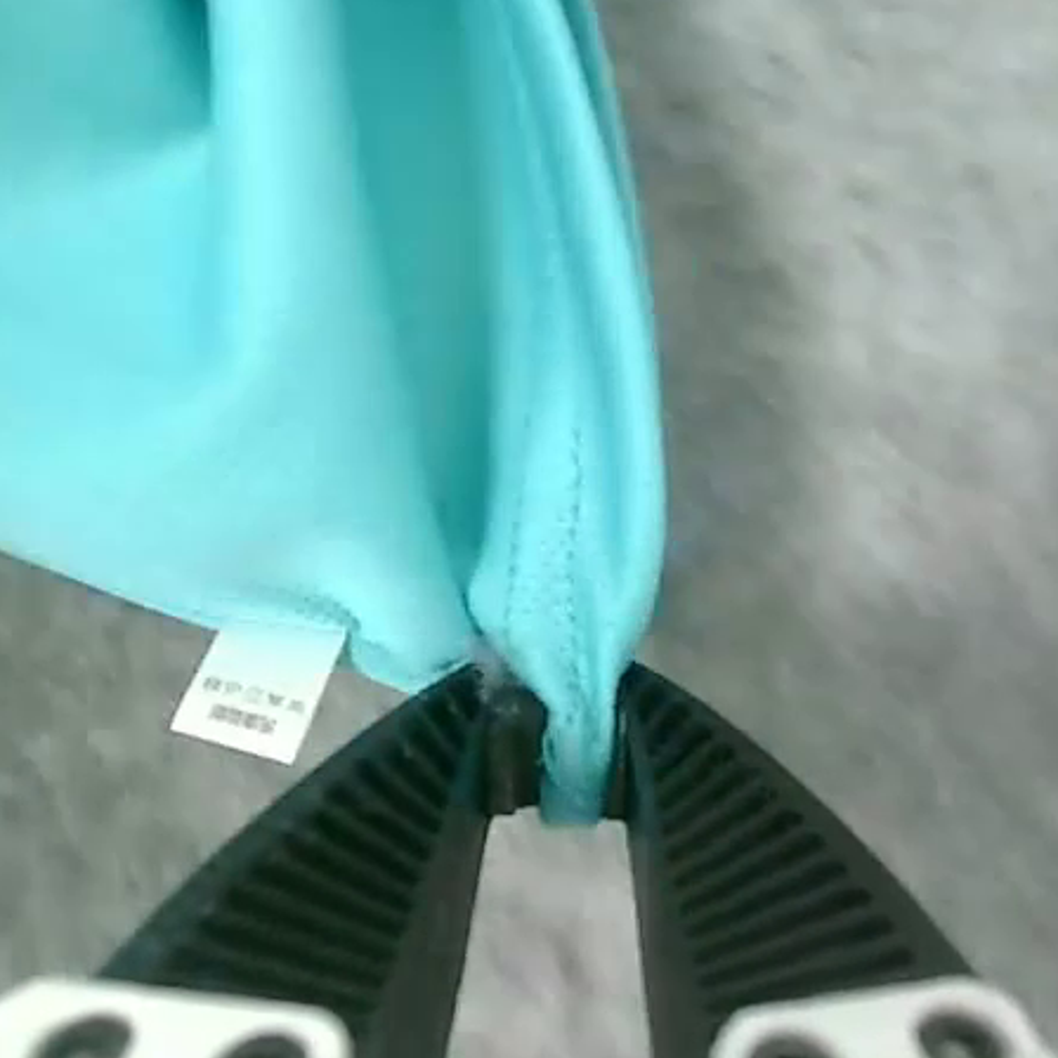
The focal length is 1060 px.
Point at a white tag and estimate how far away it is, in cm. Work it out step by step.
Pixel: (258, 697)
Edges: (204, 659), (317, 706)
Size in pixels = √((317 - 204)² + (706 - 659)²) = 122 px
Real size ≈ 1.8 cm
Depth = focal length · real size / size in pixels = 1060 · 1.8 / 122 = 15.6 cm
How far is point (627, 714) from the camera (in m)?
0.122
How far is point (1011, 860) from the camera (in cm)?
17.2
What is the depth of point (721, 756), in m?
0.111
